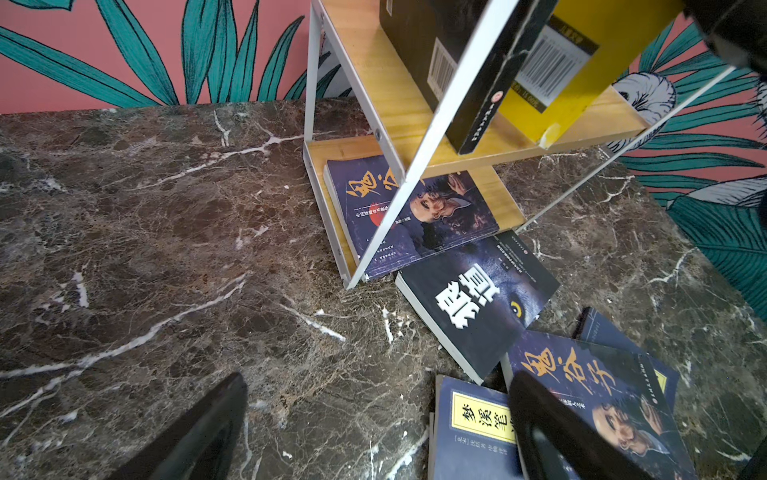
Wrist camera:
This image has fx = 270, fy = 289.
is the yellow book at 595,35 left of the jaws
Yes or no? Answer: No.
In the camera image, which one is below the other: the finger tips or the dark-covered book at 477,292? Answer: In the camera image, the finger tips are below the dark-covered book at 477,292.
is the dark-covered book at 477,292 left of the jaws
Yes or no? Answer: No.
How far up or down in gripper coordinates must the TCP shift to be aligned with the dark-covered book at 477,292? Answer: Shift 14.1 centimetres down.
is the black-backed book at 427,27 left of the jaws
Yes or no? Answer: No.
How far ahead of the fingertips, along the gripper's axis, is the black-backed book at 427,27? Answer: Still 14.1 centimetres.
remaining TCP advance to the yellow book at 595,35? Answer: Looks like 11.7 centimetres.
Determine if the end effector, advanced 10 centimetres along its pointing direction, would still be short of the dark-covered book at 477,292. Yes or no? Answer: Yes.
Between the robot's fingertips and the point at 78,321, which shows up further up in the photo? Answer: In the photo, the point at 78,321 appears further up.
